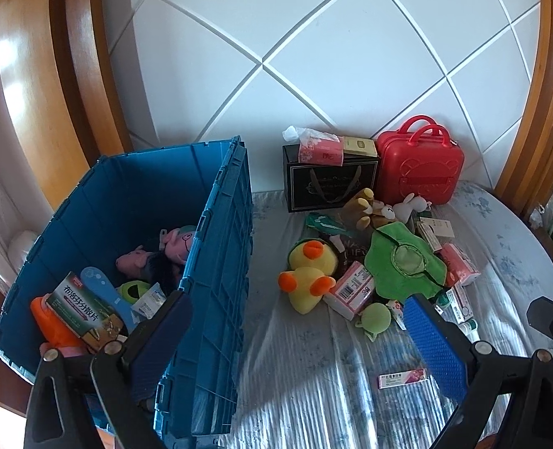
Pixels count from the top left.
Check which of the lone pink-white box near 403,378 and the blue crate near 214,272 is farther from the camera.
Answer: The lone pink-white box.
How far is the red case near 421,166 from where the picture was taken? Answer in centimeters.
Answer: About 64.8cm.
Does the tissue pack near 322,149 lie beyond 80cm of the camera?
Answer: Nope.
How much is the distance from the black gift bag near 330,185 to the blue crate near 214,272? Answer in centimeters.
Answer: About 50.0cm.
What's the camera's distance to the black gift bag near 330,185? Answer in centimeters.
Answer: About 72.1cm.
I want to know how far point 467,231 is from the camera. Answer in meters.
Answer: About 0.672m.
